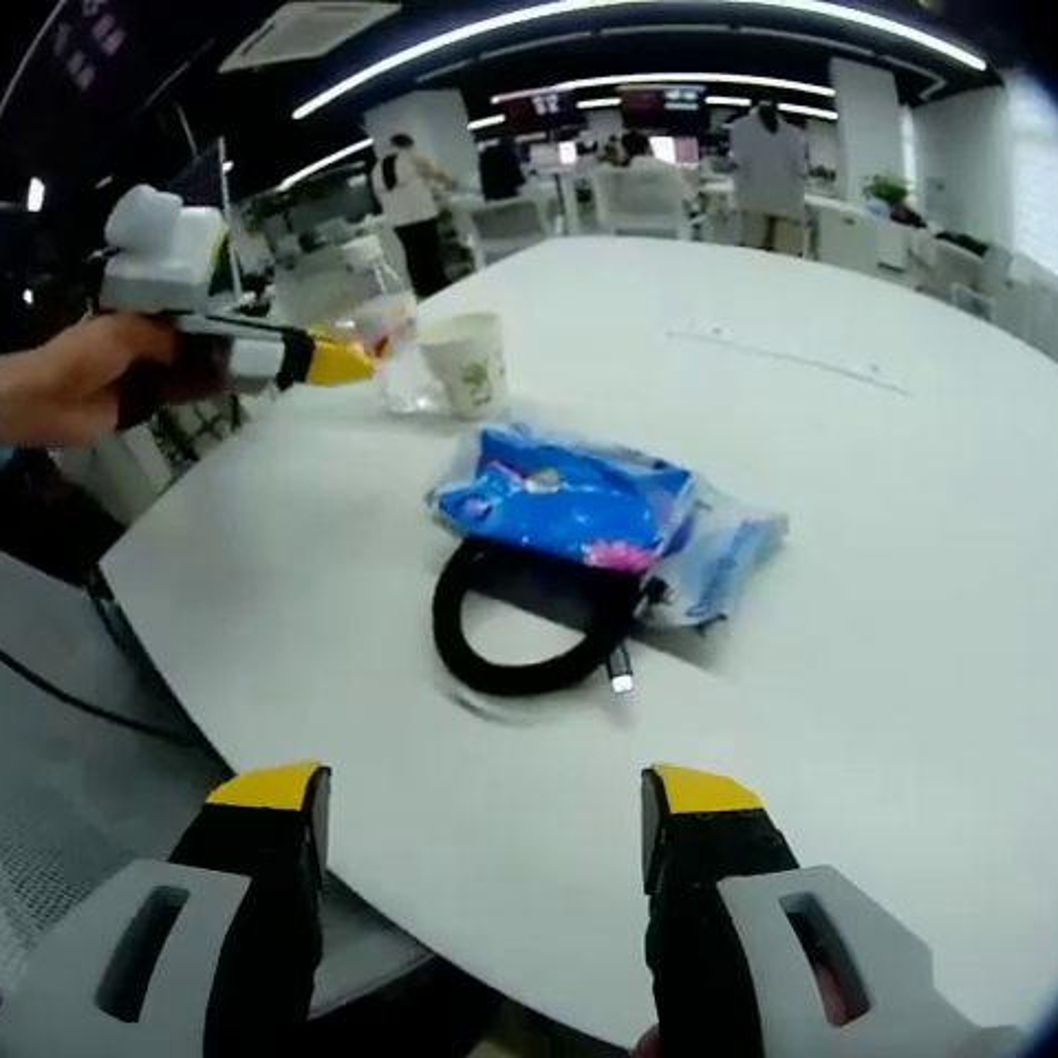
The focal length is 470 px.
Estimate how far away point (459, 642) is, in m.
0.239
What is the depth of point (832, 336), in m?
0.412
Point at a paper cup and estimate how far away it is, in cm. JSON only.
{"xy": [463, 353], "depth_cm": 35.9}
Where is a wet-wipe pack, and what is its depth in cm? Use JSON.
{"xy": [596, 505], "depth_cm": 24.5}
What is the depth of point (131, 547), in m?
0.439
